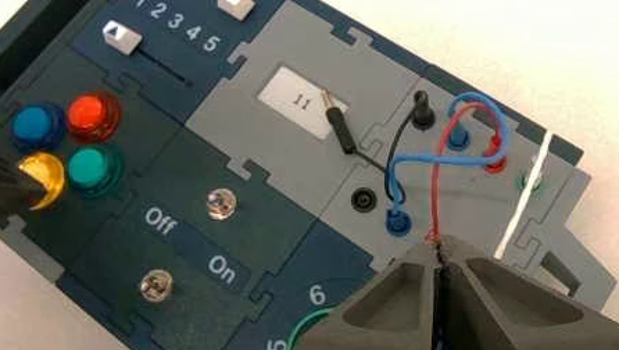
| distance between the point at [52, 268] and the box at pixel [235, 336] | 11.2 cm. |
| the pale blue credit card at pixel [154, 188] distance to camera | Not in this picture. |
